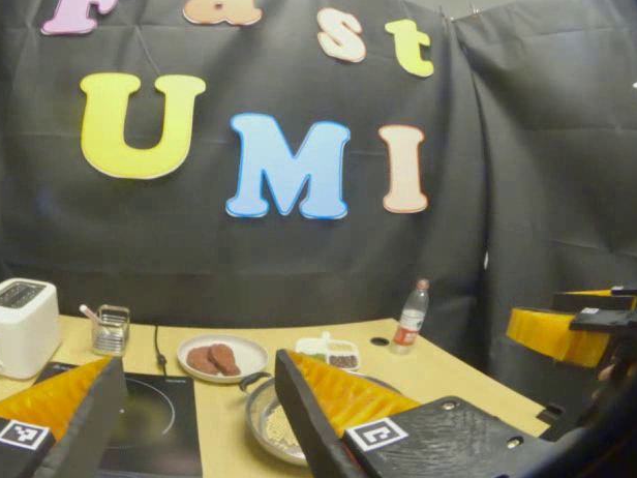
Compute the norm of the vector from pixel column 225, row 372 to pixel column 163, row 442. (in centimeters)
Answer: 29.4
Which object lies further away from the lens, pixel column 253, row 9 or pixel column 54, row 110?
Answer: pixel column 253, row 9
Which is at less depth: pixel column 141, row 275 or pixel column 163, row 442?
Answer: pixel column 163, row 442
Pixel column 225, row 372 closer than 140 centimeters to the lens?
Answer: Yep.
Can you tell how far pixel column 196, row 307 is from the camera? (in centimeters)
Answer: 88.6
Find the depth of pixel column 213, row 420. (in centimeters)
Answer: 48.5
